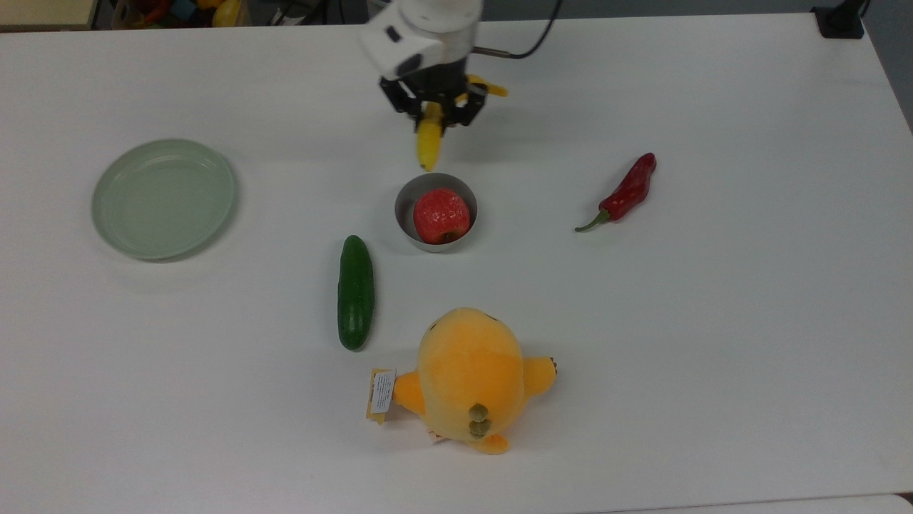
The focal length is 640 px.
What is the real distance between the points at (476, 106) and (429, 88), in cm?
7.8
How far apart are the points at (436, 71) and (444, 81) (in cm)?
2.1
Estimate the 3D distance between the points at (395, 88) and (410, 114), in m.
0.043
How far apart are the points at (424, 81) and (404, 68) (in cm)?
6.4
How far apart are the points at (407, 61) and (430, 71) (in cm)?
5.7
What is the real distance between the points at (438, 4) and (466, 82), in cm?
16.5
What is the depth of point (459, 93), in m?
0.777
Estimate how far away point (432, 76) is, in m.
0.720
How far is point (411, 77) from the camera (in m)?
0.739
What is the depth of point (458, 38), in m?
0.662
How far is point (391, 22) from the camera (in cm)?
66.6
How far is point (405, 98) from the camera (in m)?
0.827
